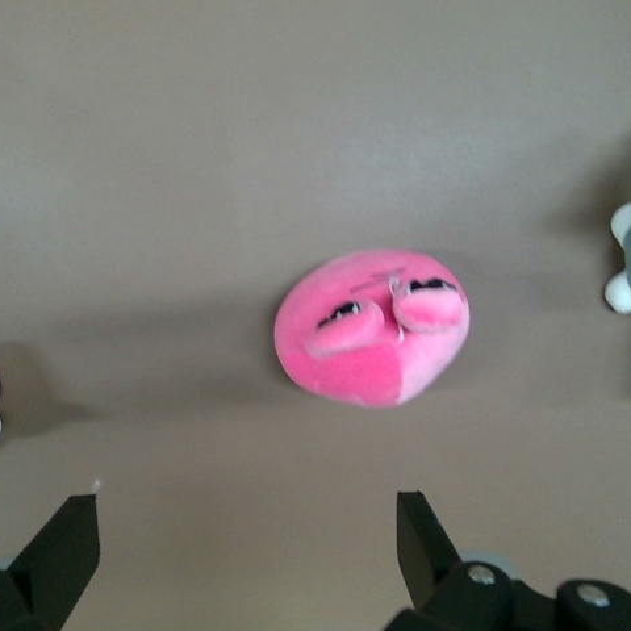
Find how much the pink toy @ (x=372, y=326) is above or below the end effector axis, per the wrist camera. In m, please. Answer: I'd say 0.028 m up.
How far should I advance the hand so its fingertips are level with the pink toy @ (x=372, y=326) (m)? Answer: The pink toy @ (x=372, y=326) is 0.220 m ahead.
State whether the pink toy @ (x=372, y=326) appears left or right of the gripper. Answer: Right for the pink toy @ (x=372, y=326).
